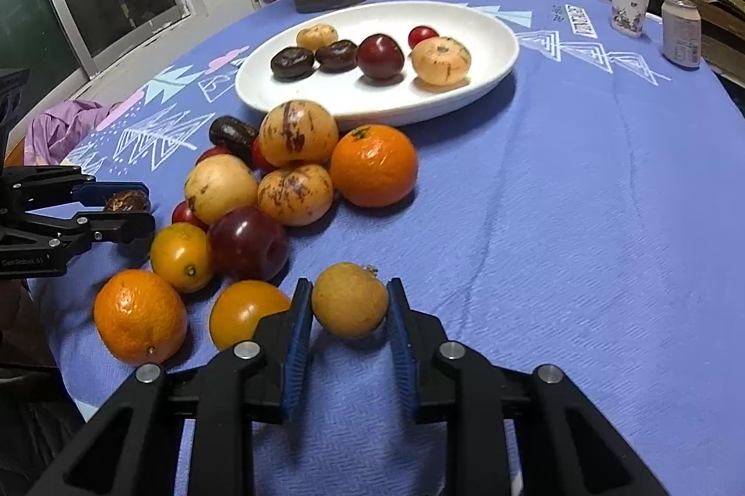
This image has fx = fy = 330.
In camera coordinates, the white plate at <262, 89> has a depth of 11.2 inches.
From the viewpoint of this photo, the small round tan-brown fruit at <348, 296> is 4.2 inches away.
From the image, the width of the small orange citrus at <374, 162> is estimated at 1.8 inches.
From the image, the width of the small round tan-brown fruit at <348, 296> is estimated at 1.0 inches.
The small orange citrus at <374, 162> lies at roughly 6.2 inches from the camera.
